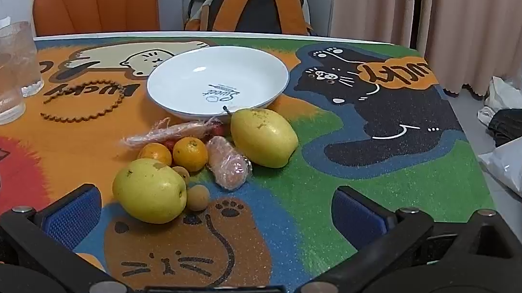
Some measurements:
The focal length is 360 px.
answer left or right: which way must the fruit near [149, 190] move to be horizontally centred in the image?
right
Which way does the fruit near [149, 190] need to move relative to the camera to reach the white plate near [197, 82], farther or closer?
farther
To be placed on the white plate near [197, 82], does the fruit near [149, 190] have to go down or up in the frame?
up
